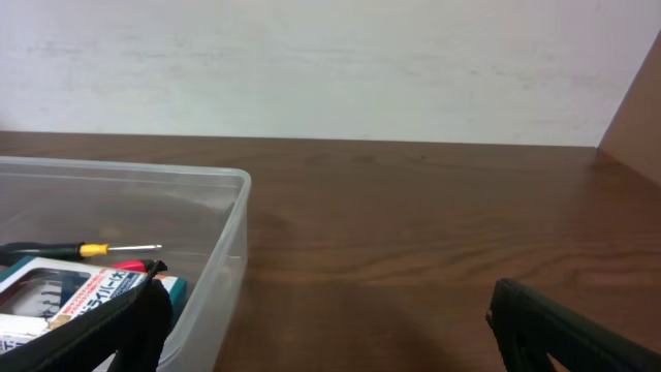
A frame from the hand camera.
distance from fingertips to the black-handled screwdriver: 32.8 centimeters
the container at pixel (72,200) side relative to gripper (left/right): left
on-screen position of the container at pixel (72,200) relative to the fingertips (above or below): above
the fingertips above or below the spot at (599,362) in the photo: above
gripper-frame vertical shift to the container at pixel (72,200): 7.3 centimeters down
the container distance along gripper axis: 20.4 centimeters
